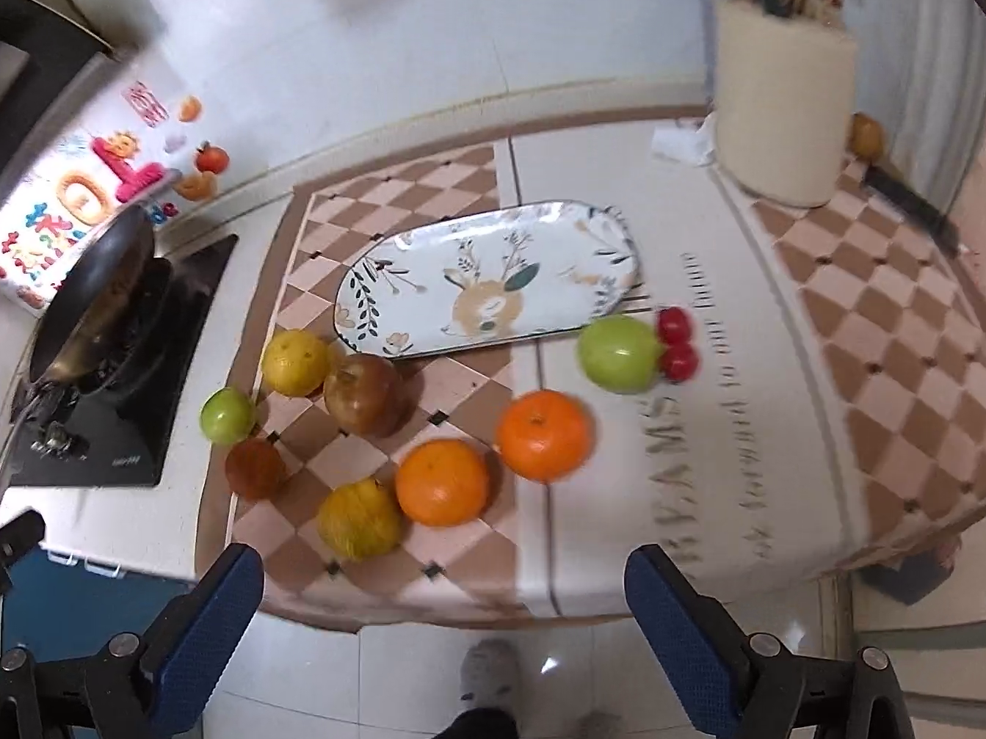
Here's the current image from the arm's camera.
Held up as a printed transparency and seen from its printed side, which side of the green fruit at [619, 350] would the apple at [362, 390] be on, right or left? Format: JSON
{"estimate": "left"}

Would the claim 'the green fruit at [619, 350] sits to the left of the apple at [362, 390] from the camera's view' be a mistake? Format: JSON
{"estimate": "yes"}

